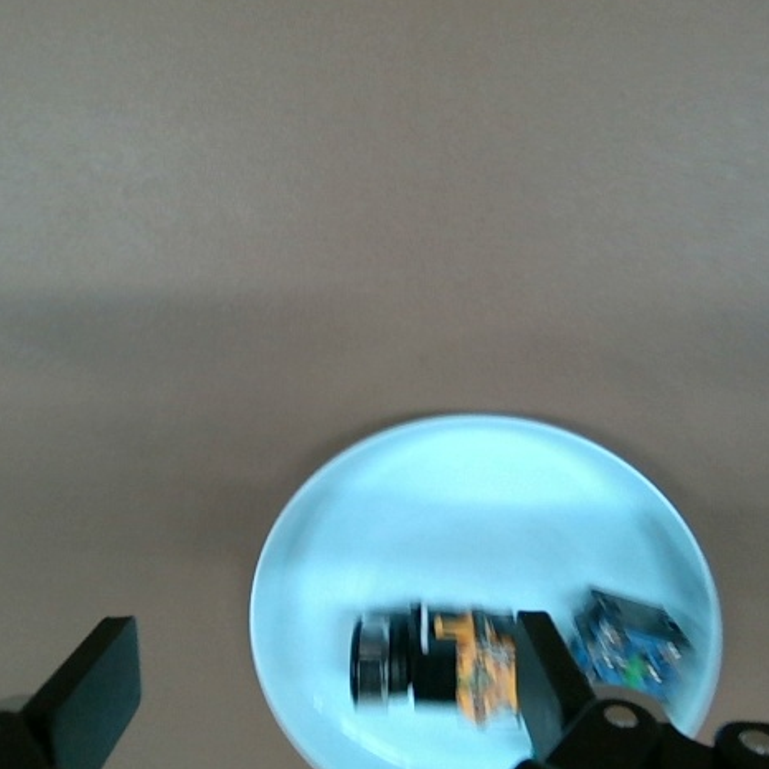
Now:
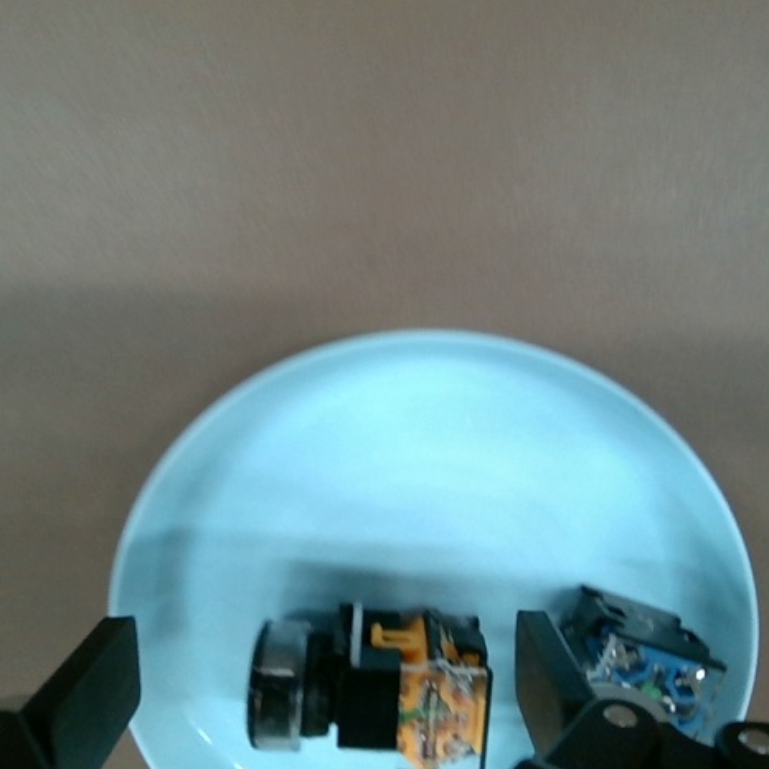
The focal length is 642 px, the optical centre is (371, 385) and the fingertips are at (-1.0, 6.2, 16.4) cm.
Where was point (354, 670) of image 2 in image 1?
[423, 655]
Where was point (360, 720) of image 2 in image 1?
[429, 685]
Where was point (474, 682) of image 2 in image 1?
[508, 657]
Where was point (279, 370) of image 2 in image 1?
[363, 446]
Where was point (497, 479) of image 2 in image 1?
[522, 511]
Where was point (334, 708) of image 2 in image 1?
[410, 676]
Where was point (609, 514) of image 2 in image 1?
[605, 534]
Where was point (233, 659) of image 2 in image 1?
[337, 642]
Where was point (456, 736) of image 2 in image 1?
[498, 695]
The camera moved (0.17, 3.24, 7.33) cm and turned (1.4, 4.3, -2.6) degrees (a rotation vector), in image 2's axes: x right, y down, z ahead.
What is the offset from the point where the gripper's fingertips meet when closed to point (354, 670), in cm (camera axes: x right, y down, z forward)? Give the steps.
In image 1: (423, 655)
Lens distortion: small
Without the rotation = (423, 655) rotated by (-1.4, -4.3, 2.6) degrees = (362, 674)
Parallax in x = 362 - 354 = 8 px, too small to triangulate
Depth ≈ 17.1 cm
Right of the camera = (x - centre x) × depth / focal length = (354 - 371) × 17.1 / 642 = -0.5 cm
Down from the camera = (y - centre y) × depth / focal length = (670 - 385) × 17.1 / 642 = 7.6 cm
From the fingertips = (right, down, depth) - fingertips = (-0.5, 7.6, 17.1) - (-1.0, 6.2, 16.4) = (0.5, 1.4, 0.7) cm
Would the fingertips close on that exact spot? maybe
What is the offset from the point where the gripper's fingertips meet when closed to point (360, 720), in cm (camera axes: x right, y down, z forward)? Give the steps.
In image 1: (429, 685)
Lens distortion: small
Without the rotation = (429, 685) rotated by (-1.4, -4.3, 2.6) degrees = (367, 705)
Parallax in y = 705 - 720 = -15 px
Pixels from centre = 705 - 385 = 320 px
Depth = (focal length × move down - pixels from centre × move ahead) / parallax = (642 × 3.24 - 320 × 7.33) / (-15) = (2080.08 - 2345.6) / (-15) = -265.52 / (-15) = 17.7 cm
Right of the camera = (x - centre x) × depth / focal length = (360 - 371) × 17.7 / 642 = -0.3 cm
Down from the camera = (y - centre y) × depth / focal length = (720 - 385) × 17.7 / 642 = 9.2 cm
From the fingertips = (right, down, depth) - fingertips = (-0.3, 9.2, 17.7) - (-1.0, 6.2, 16.4) = (0.7, 3.0, 1.3) cm
Would the fingertips close on that exact spot? no
